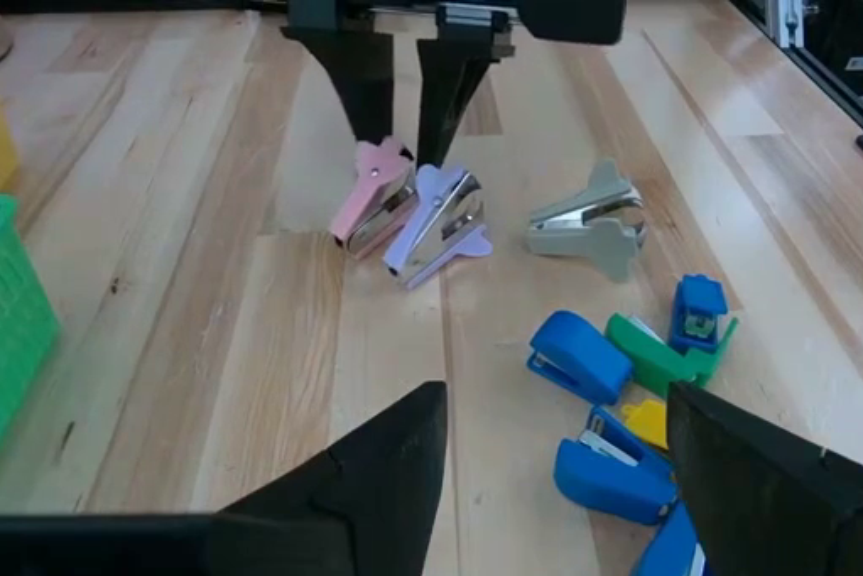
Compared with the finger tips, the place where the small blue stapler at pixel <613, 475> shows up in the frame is lower.
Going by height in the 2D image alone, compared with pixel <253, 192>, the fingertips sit lower.
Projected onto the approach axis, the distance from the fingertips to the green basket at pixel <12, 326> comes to 8.3 cm.
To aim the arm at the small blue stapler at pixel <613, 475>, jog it 2.2 cm right and 5.3 cm down.
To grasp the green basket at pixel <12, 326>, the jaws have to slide left.
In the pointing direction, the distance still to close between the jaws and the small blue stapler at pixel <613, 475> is 4.8 cm.
